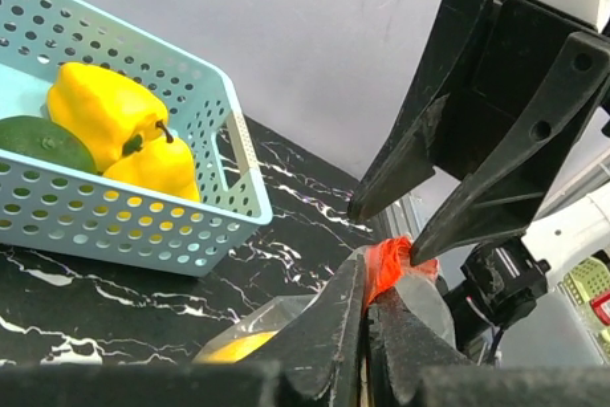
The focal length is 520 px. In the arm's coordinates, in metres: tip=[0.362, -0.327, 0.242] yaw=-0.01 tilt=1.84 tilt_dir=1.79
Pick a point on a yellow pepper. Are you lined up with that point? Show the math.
Yellow pepper: pixel (112, 113)
Spot straight below the gripper: below the image
Error right in the image ≈ -0.124 m
Error up in the image ≈ 0.253 m
Image right, in the arm's axes = (cos(yaw), sin(yaw)) = (cos(-0.01), sin(-0.01)) = (1.000, -0.010)
Image up, in the arm's axes = (-sin(yaw), cos(yaw)) = (0.010, 1.000)
Move = error right * image right + error up * image up = -0.124 * (1.000, -0.010) + 0.253 * (0.010, 1.000) = (-0.121, 0.254) m
Goal = tip + move = (0.362, -0.327) + (-0.121, 0.254) = (0.241, -0.073) m
Length of the move = sqrt((-0.121)^2 + 0.254^2) = 0.281 m
Lined up (within 0.02 m)? 0.281 >= 0.02, so no
